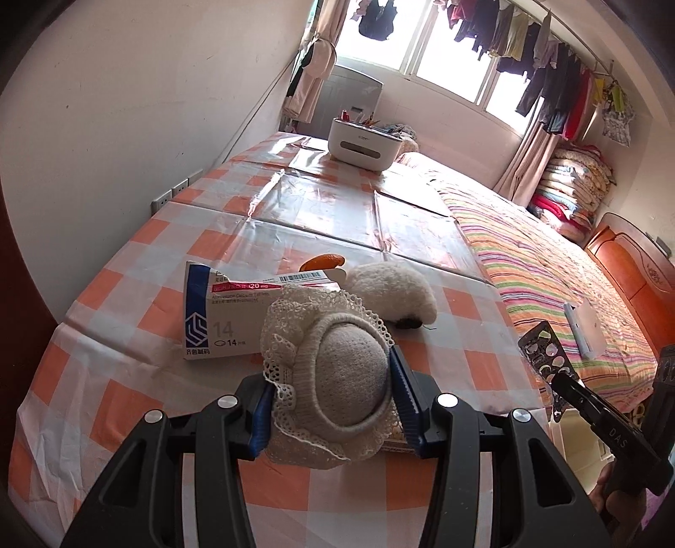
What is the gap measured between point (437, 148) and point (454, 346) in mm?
2608

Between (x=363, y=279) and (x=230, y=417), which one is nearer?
(x=230, y=417)

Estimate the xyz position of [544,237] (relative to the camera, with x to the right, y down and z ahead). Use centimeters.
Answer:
(100.9, -23.8, 95.0)

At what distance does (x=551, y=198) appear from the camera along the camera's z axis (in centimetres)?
184.8

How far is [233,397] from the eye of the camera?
7.5 centimetres

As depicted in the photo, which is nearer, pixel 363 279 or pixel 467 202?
pixel 363 279

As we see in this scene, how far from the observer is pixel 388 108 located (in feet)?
6.721

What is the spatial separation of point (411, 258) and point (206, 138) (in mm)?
711

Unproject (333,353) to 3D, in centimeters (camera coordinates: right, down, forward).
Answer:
(-0.1, 2.5, 9.4)

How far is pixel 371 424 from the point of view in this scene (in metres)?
0.089

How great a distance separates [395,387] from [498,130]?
9.962ft

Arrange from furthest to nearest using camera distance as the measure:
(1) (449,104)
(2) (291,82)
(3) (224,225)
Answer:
(1) (449,104)
(2) (291,82)
(3) (224,225)

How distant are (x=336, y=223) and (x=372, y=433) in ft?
1.143

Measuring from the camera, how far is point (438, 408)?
0.232ft

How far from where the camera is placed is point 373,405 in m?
0.092

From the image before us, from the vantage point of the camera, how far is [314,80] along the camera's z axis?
1218mm

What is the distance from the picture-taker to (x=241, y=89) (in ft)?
2.267

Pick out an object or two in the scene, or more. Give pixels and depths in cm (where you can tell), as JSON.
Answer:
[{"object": "cream knitted lace-trimmed hat", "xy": [333, 371]}, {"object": "fluffy white ball", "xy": [392, 291], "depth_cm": 24.4}, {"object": "orange fruit", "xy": [323, 261], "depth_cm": 25.7}]
